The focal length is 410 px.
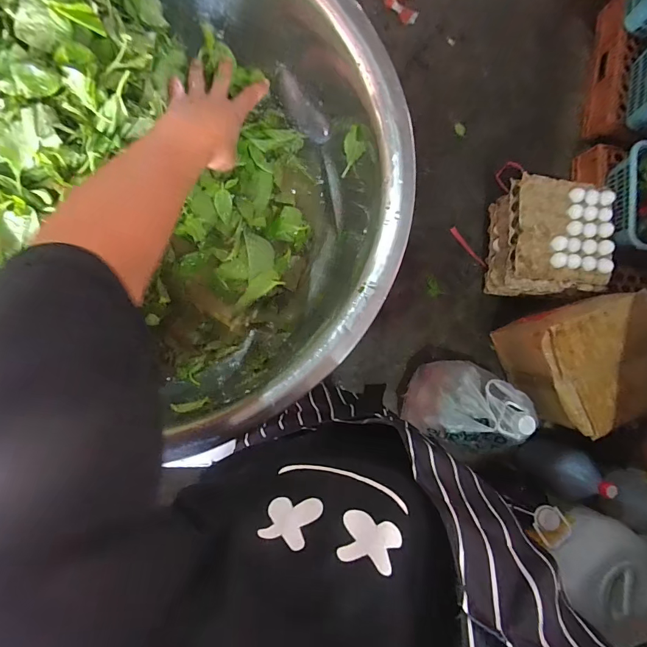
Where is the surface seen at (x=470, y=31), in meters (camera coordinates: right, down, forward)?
(0.476, -0.942, 1.313)

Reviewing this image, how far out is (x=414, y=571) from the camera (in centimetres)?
17.7

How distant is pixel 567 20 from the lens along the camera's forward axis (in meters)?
1.24

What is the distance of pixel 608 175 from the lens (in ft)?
3.98

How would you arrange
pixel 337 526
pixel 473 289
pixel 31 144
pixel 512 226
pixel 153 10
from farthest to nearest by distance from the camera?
1. pixel 473 289
2. pixel 512 226
3. pixel 153 10
4. pixel 31 144
5. pixel 337 526

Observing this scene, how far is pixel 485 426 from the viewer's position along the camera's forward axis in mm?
1049

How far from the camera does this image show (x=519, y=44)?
1306 millimetres

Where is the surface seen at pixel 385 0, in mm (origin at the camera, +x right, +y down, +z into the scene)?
(200, -1044, 1314)

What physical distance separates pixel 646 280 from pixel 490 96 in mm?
769

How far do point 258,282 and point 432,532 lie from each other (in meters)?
0.38

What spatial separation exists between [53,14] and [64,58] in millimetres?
31

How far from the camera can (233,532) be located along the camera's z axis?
0.612ft

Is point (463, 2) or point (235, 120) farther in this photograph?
point (463, 2)

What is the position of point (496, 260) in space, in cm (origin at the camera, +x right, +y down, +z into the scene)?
(53.1, -19.3, 124.4)

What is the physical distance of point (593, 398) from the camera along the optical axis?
1.03m

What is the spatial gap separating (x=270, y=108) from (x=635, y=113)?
1.20 meters

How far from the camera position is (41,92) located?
1.193 ft

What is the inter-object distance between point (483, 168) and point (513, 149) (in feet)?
0.82

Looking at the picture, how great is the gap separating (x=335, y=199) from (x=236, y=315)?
7.55 inches

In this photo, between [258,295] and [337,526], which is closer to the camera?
[337,526]

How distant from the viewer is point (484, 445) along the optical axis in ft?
3.67

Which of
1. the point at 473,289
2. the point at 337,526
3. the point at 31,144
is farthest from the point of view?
the point at 473,289

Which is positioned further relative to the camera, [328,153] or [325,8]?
[328,153]
